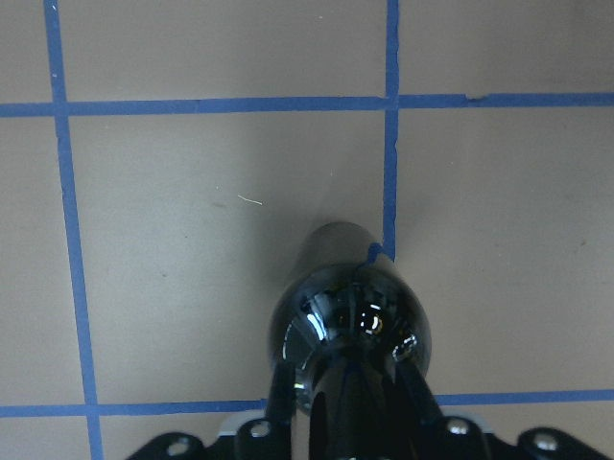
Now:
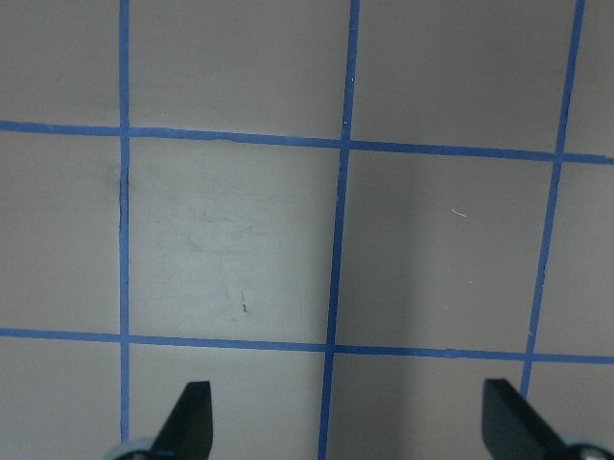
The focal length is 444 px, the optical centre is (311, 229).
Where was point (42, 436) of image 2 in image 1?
out of view
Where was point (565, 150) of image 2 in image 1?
[401, 92]
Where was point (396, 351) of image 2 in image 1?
[189, 408]
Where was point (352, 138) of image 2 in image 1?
[70, 98]
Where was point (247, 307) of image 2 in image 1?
out of view
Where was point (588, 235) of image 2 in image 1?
[452, 218]
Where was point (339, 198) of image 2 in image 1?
[65, 192]
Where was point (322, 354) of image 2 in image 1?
[81, 420]
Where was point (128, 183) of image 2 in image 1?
out of view
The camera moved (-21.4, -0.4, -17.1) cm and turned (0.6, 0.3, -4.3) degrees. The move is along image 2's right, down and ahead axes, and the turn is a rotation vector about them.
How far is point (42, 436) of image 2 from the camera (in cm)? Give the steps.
Same point in image 1: out of view, so can't triangulate
Depth ≈ 53.7 cm
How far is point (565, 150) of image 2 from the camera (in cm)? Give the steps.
Same point in image 1: (401, 92)
Lens distortion: small
With the camera's turn undone = (401, 92) rotated by (-0.6, -0.3, 4.3) degrees = (408, 104)
Disparity in x = 408 − 565 = -157 px
Pixels from centre = 408 − 311 = 97 px
Depth = (focal length × move right − pixels from centre × move ahead) ÷ disparity = (444 × (-21.4) − 97 × (-17.1)) ÷ (-157) = (-9501.6 − (-1658.7)) ÷ (-157) = -7842.9 ÷ (-157) = 50.0 cm
